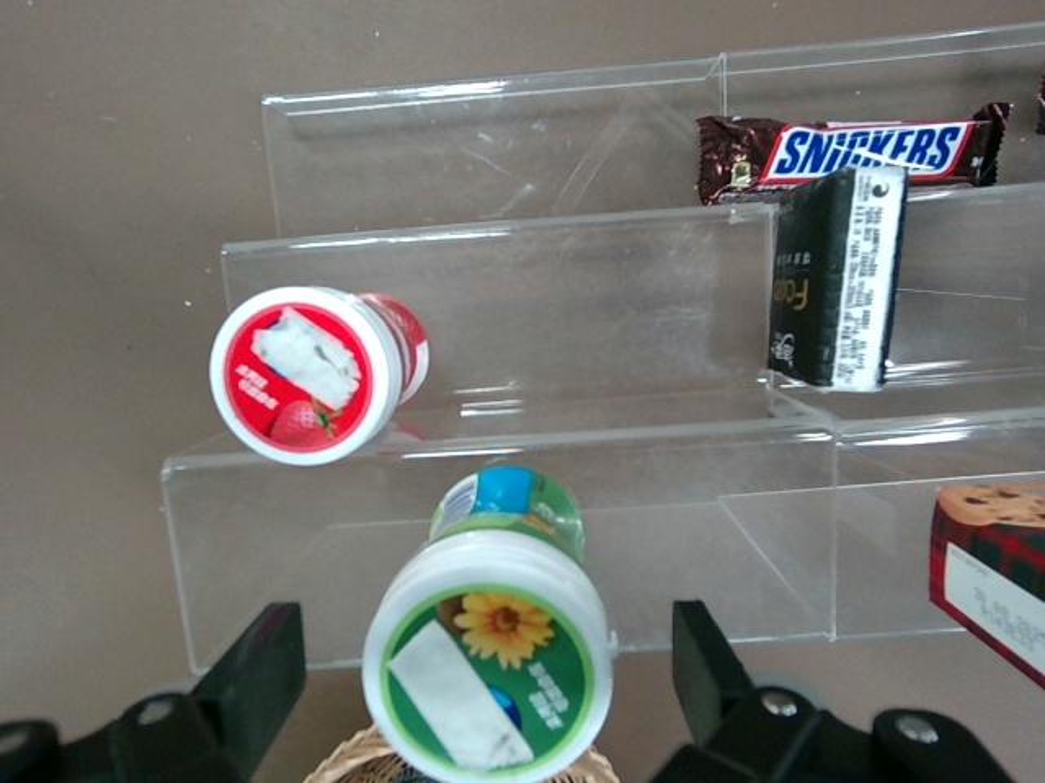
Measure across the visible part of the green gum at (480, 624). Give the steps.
True size ≈ 5.1 cm
Edges: (369, 624), (608, 624)
Size in the image = 608 − 369 = 239 px
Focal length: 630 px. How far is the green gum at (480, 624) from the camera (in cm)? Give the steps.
Depth = focal length × true size ÷ size in the image = 630 × 5.1 ÷ 239 = 13.4 cm
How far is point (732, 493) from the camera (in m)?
0.22
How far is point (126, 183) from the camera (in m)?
0.35
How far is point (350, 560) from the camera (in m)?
0.22
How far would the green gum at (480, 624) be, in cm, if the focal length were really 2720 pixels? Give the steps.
Depth = focal length × true size ÷ size in the image = 2720 × 5.1 ÷ 239 = 58.0 cm
